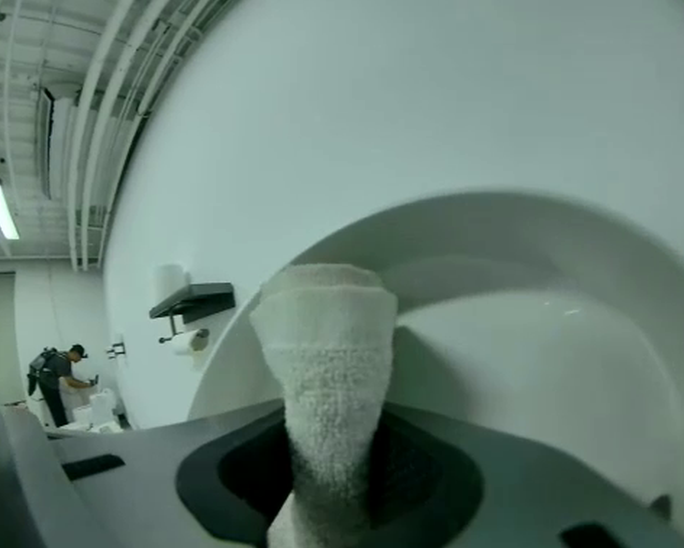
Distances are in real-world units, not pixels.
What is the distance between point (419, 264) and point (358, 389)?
6.7 cm

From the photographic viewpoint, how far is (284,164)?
337 mm

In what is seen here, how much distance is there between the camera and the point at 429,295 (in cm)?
11.1

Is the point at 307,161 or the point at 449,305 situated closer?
the point at 449,305

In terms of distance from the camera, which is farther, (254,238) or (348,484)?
(254,238)

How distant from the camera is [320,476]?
6.5 centimetres

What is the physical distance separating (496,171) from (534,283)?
6.54 inches

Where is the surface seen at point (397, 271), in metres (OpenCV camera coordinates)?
(0.028, -0.001, 0.111)

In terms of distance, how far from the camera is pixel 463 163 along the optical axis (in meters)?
0.209

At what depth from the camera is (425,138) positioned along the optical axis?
0.229m

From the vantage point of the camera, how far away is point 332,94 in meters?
0.294

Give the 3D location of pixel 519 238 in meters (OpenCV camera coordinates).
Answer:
(0.072, -0.016, 0.076)

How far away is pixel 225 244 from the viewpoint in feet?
1.366

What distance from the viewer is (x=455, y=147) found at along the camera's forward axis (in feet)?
0.697

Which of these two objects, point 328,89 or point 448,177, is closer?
point 448,177

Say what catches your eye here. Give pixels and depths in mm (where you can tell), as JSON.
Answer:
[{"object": "lid", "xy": [574, 350]}, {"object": "cloth", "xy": [326, 377], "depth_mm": 67}]

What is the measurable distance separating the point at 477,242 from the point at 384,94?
0.280 metres

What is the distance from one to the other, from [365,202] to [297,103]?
0.789ft
